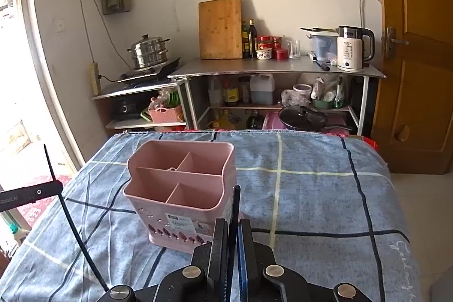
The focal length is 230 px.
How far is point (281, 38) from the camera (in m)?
1.367
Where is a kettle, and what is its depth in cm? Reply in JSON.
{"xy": [350, 44], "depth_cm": 90.8}
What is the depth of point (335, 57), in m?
1.154
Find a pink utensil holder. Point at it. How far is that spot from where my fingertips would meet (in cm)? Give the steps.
Where the fingertips would meet: pixel (231, 232), depth ≈ 12.9 cm
Pink utensil holder: pixel (180, 188), depth ≈ 31.6 cm
Forward = object depth - fingertip depth = 31.6 - 12.9 = 18.7 cm
Right of the fingertips ≈ -7.0 cm
Down from the fingertips ≈ -0.9 cm
Total distance = sqrt(forward^2 + right^2 + down^2) = sqrt(18.7^2 + (-7.0)^2 + (-0.9)^2) = 20.0 cm
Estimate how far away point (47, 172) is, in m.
1.983
